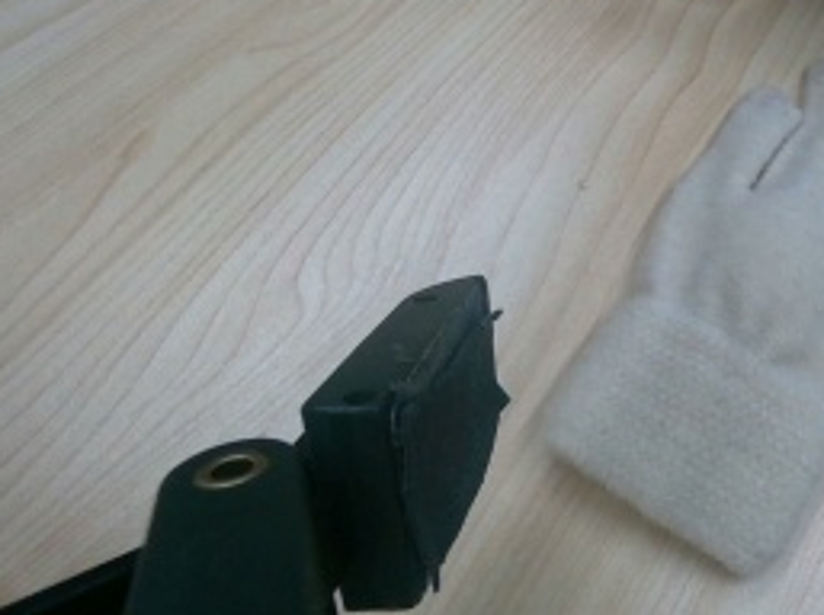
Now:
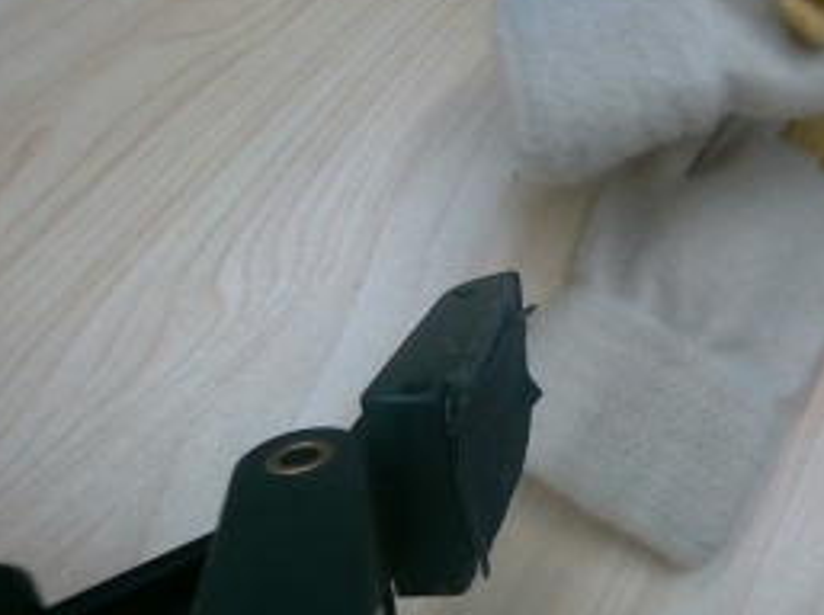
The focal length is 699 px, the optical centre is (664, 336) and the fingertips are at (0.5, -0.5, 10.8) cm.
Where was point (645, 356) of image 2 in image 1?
[706, 367]
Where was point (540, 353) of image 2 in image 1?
[604, 362]
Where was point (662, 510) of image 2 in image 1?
[721, 519]
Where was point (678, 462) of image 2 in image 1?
[737, 472]
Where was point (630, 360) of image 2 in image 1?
[692, 370]
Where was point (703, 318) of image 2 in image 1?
[765, 331]
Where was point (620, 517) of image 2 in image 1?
[679, 524]
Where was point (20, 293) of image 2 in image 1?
[121, 287]
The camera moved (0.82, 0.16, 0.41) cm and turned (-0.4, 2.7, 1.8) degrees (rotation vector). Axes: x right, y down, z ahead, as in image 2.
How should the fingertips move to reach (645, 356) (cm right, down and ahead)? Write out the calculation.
Same point in image 1: (706, 367)
Lens distortion: small
Without the rotation = (706, 367) rotated by (0.4, -2.7, -1.8) degrees = (674, 361)
Shift in x = 674 − 645 = 29 px
Pixels from centre = 674 − 664 = 10 px
Depth = (focal length × move right − pixels from centre × move ahead) ÷ shift = (699 × 0.82 − 10 × 0.41) ÷ 29 = (573.18 − 4.1) ÷ 29 = 569.08 ÷ 29 = 19.6 cm
Right of the camera = (x − centre x) × depth ÷ focal length = (645 − 664) × 19.6 ÷ 699 = -0.5 cm
Down from the camera = (y − centre y) × depth ÷ focal length = (356 − 336) × 19.6 ÷ 699 = 0.6 cm
Offset = (right, down, depth) − fingertips = (-0.5, 0.6, 19.6) − (0.5, -0.5, 10.8) = (-1.0, 1.1, 8.8) cm
Between the fingers? no
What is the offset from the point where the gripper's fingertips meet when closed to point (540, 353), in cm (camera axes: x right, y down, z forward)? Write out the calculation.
Same point in image 1: (604, 362)
Lens distortion: small
Without the rotation = (604, 362) rotated by (0.4, -2.7, -1.8) degrees = (571, 360)
Shift in x = 571 − 540 = 31 px
Pixels from centre = 571 − 664 = -93 px
Depth = (focal length × move right − pixels from centre × move ahead) ÷ shift = (699 × 0.82 − (-93) × 0.41) ÷ 31 = (573.18 − (-38.13)) ÷ 31 = 611.31 ÷ 31 = 19.7 cm
Right of the camera = (x − centre x) × depth ÷ focal length = (540 − 664) × 19.7 ÷ 699 = -3.5 cm
Down from the camera = (y − centre y) × depth ÷ focal length = (353 − 336) × 19.7 ÷ 699 = 0.5 cm
Offset = (right, down, depth) − fingertips = (-3.5, 0.5, 19.7) − (0.5, -0.5, 10.8) = (-4.0, 1.0, 8.9) cm
Between the fingers? no
